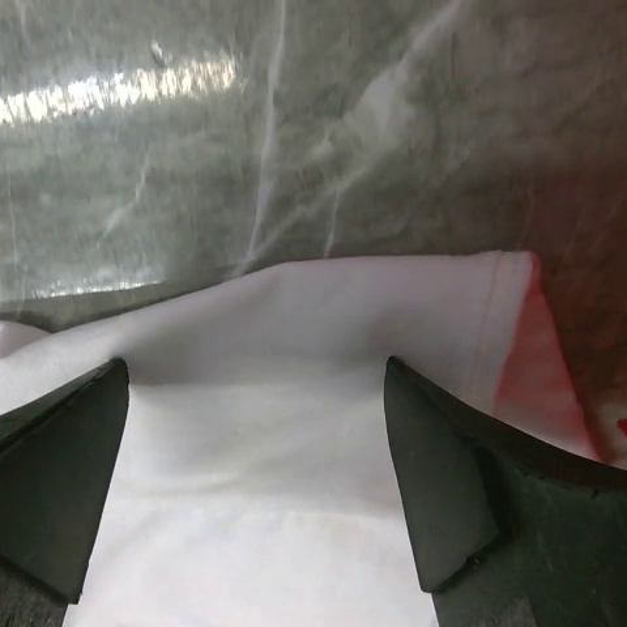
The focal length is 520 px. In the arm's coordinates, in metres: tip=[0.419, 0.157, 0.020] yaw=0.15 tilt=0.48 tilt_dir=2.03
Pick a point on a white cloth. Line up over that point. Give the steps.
White cloth: at (254, 512)
Spot straight below the gripper: (254, 371)
Error right in the picture: about -0.002 m
Error up in the picture: about -0.057 m
Picture right, in the arm's axes = (cos(yaw), sin(yaw)) = (cos(0.15), sin(0.15)) = (0.989, 0.149)
Picture up, in the arm's axes = (-sin(yaw), cos(yaw)) = (-0.149, 0.989)
Move = error right * picture right + error up * picture up = -0.002 * (0.989, 0.149) + (-0.057) * (-0.149, 0.989) = (0.007, -0.057) m
Target = tip + move = (0.419, 0.157) + (0.007, -0.057) = (0.426, 0.100) m
Distance to move = sqrt(0.007^2 + (-0.057)^2) = 0.057 m
Lined up before moving (within 0.02 m)? 0.057 >= 0.02, so no
